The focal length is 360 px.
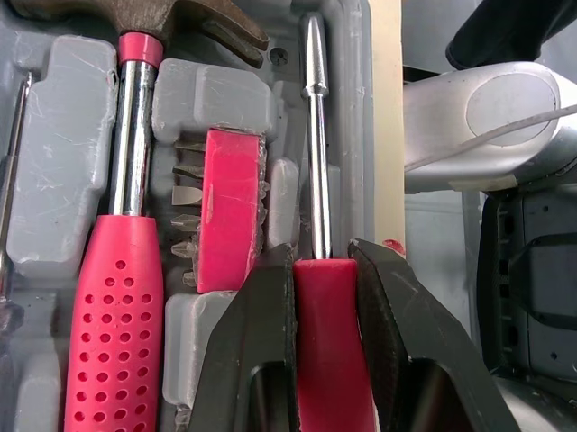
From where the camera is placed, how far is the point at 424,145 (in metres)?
0.274

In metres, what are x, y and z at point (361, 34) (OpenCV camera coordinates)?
(0.024, -0.062, 0.118)

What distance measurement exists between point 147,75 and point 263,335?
0.084m

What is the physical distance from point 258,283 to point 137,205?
0.146 ft

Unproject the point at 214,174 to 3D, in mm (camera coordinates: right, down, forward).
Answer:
(-22, -13, 102)

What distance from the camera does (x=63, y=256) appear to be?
0.092 metres

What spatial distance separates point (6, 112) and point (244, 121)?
0.063 metres

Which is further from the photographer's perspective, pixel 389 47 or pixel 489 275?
pixel 489 275

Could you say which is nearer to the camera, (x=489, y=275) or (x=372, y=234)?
(x=372, y=234)

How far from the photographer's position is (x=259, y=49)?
0.119 meters

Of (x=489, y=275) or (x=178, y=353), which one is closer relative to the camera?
(x=178, y=353)

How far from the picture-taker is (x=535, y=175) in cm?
25.3

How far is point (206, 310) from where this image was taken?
0.317 ft

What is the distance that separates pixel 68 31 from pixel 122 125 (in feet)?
0.122

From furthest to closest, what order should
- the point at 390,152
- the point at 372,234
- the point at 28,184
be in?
the point at 390,152 > the point at 372,234 > the point at 28,184

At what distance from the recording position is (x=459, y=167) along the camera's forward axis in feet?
0.861

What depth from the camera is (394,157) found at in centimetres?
14.0

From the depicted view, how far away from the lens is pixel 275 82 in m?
0.120

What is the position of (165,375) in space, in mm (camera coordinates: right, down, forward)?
(-35, 44, 98)

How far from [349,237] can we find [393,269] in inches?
1.28

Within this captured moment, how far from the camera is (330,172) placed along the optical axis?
113mm

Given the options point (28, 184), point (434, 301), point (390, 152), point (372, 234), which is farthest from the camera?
point (390, 152)

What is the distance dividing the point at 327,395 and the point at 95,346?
60mm
